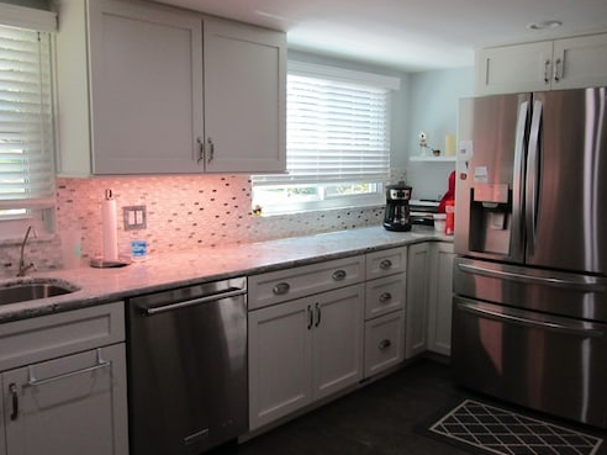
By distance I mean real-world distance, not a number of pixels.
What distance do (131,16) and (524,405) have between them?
9.76ft

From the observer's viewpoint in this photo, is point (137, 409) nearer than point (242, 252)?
Yes

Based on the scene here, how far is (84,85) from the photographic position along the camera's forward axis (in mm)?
2324

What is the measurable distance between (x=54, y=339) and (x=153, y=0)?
5.16 ft

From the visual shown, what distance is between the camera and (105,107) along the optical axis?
2.35 meters

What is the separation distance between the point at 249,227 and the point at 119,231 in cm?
89

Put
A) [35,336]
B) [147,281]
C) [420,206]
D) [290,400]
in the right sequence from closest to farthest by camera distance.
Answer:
[35,336] < [147,281] < [290,400] < [420,206]

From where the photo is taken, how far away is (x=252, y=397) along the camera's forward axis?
2.67m

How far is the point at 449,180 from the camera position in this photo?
410 centimetres

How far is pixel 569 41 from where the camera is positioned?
9.75 ft

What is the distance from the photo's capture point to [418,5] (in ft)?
8.16

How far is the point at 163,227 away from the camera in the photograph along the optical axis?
2.93 metres

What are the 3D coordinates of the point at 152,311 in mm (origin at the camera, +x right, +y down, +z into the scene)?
(-629, 349, 2204)

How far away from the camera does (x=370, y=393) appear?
3.33m

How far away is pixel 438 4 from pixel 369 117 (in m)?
1.81

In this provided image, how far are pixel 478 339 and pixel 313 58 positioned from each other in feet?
7.16

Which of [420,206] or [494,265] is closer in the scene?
[494,265]

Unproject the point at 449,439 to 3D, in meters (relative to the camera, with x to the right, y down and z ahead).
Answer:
(0.77, 1.11, 2.77)

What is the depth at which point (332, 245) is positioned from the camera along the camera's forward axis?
3.27m

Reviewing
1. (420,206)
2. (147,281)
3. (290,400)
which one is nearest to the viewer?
(147,281)

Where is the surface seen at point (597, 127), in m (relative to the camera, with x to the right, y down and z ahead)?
(1.53, -0.52, 2.72)

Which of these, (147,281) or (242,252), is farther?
(242,252)

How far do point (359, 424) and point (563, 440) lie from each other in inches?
42.0
